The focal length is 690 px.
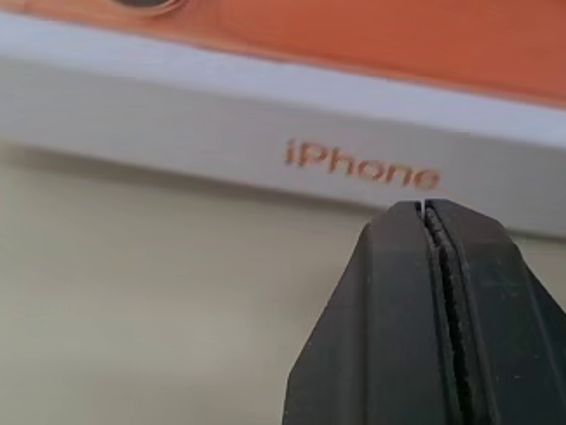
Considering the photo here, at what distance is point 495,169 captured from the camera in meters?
0.119

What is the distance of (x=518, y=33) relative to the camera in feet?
0.419

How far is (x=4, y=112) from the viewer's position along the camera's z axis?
0.129 metres

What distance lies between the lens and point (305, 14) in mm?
126

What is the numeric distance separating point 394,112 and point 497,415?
0.066 m

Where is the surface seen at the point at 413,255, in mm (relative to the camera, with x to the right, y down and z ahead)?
(14, 5, 74)

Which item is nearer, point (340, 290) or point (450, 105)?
point (340, 290)

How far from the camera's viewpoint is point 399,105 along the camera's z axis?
115 millimetres

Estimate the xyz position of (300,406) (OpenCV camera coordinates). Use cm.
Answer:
(0.2, 1.8, 6.6)

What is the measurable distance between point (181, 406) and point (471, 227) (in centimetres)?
6.2

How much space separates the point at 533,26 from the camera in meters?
0.129

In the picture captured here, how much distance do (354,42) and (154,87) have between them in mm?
36

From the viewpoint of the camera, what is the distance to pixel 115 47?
0.391 feet

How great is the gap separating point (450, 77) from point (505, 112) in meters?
0.012

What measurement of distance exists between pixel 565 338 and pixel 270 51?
0.074m

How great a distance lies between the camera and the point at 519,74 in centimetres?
12.1

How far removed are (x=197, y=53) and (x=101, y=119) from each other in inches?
0.84

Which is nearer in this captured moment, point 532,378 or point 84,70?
point 532,378

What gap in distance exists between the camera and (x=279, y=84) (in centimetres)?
11.6

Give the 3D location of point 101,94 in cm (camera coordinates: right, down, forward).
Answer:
(-3.1, -2.0, 12.0)

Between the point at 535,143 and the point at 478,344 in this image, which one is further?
the point at 535,143
